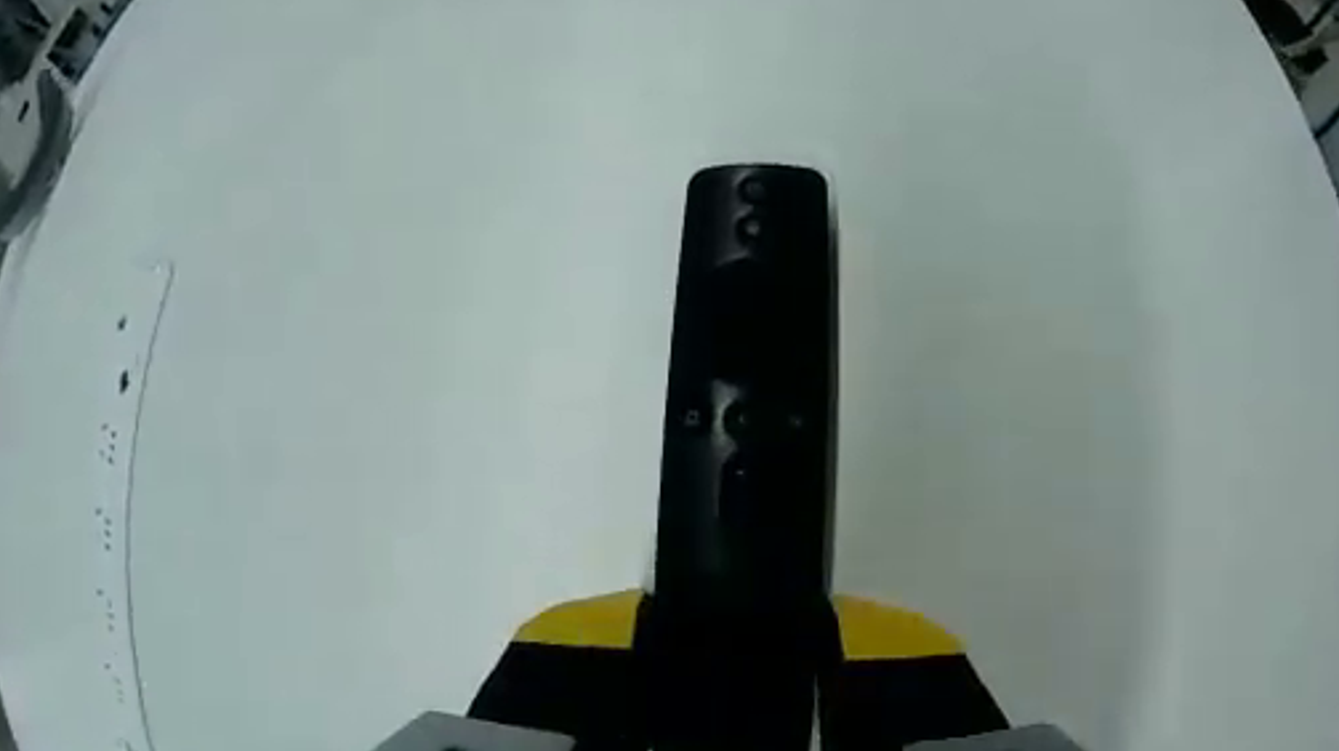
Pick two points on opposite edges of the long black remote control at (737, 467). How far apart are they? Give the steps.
Real size: about 3.6 cm
Endpoints: (663, 459), (829, 477)
Size in the image = sqrt((829 - 663)^2 + (477 - 459)^2) = 167 px
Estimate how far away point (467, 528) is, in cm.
13.2
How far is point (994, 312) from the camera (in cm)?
15.0
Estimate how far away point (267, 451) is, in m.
0.136
